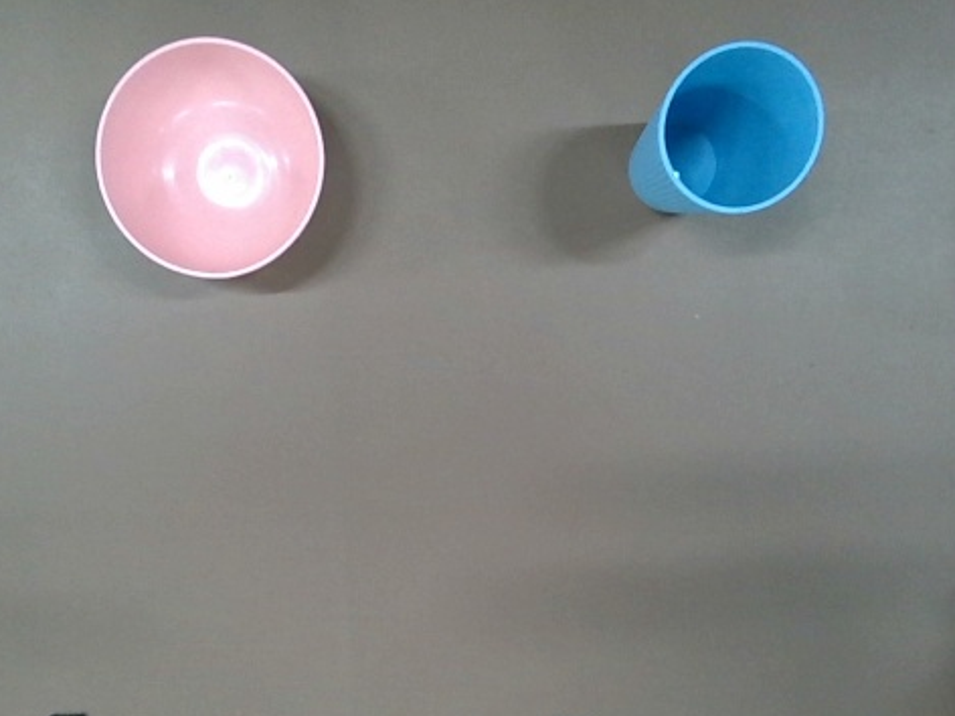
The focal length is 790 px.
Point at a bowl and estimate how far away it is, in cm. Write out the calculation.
Pixel: (209, 144)
Edges: (209, 37), (209, 278)
Size in pixels = 278 - 37 = 241 px
Physical size ≈ 13.9 cm
Depth = focal length × physical size / size in pixels = 790 × 13.9 / 241 = 45.6 cm
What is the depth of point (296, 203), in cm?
49.0
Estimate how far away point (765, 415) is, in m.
0.530
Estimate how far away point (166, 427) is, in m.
0.547
